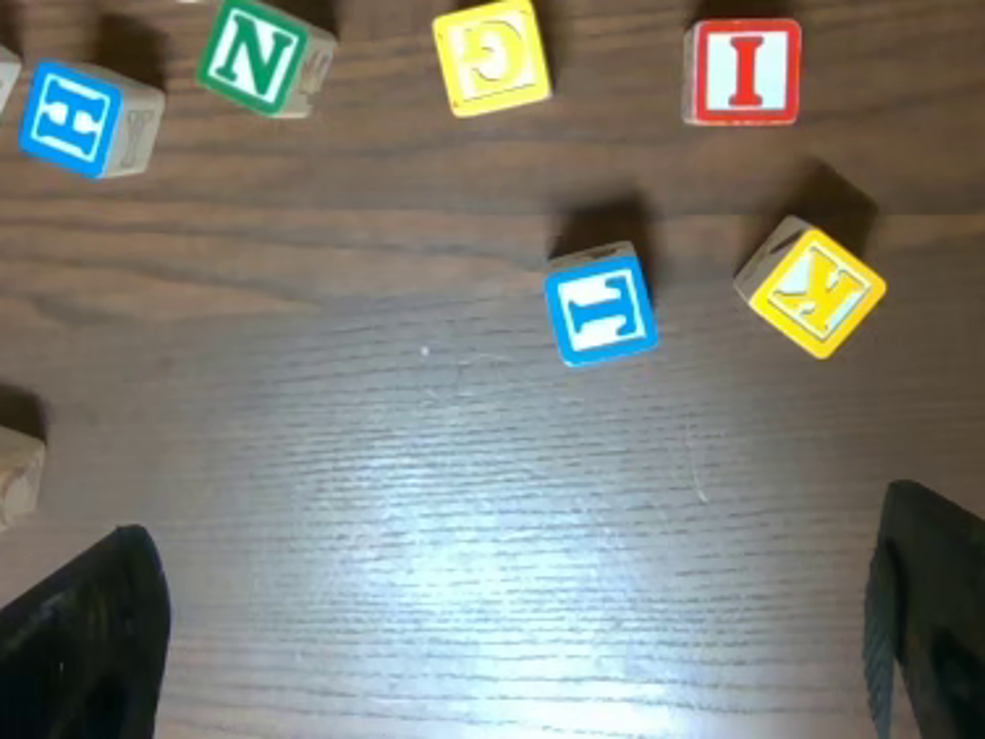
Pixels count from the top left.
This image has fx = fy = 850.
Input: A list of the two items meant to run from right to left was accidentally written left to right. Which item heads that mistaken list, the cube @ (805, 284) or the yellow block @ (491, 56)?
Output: The yellow block.
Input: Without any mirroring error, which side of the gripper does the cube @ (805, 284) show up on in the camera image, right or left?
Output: Right.
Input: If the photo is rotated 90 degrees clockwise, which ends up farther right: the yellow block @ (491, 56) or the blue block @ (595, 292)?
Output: The yellow block.
